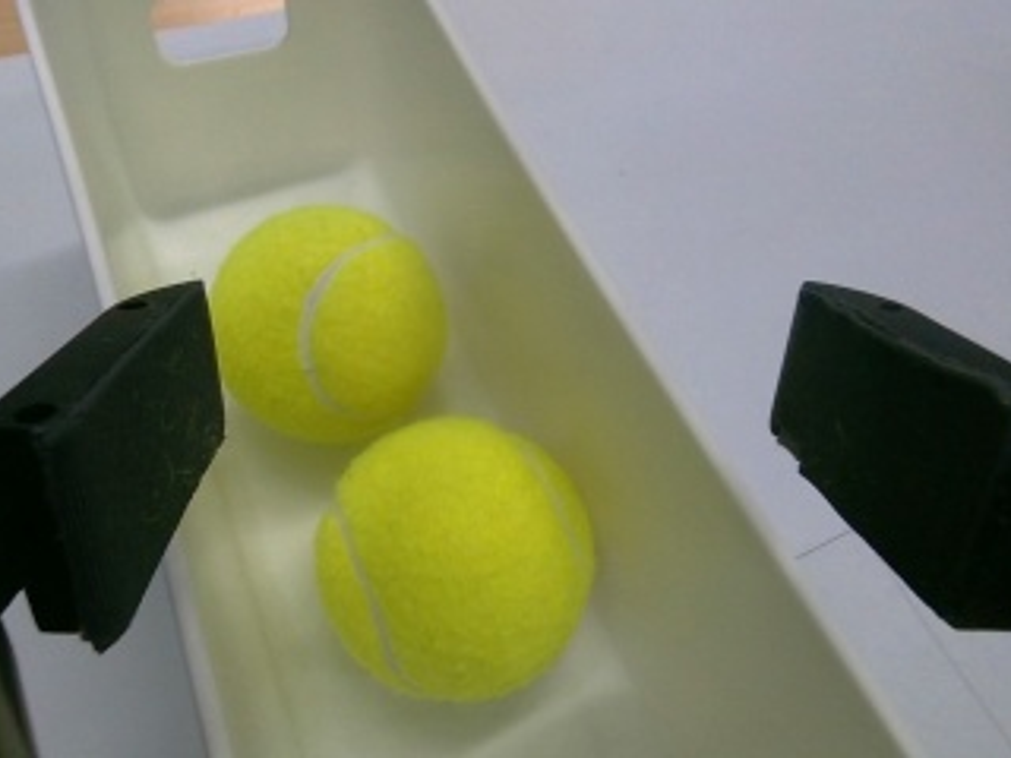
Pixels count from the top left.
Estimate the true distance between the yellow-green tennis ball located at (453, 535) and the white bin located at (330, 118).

0.168 m.

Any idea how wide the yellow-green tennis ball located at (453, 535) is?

0.068 m.

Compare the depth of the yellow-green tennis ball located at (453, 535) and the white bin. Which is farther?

The white bin.

